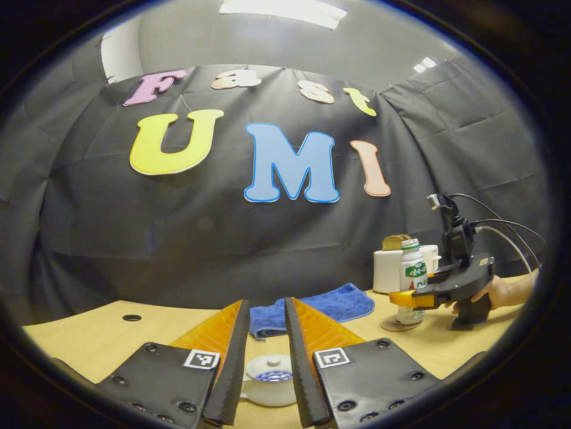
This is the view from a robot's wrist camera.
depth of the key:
not in the image
depth to the spot at pixel 342,269:
632 mm
blue towel (x, y):
318,303
the spot at pixel 254,350 camera range:
278 mm
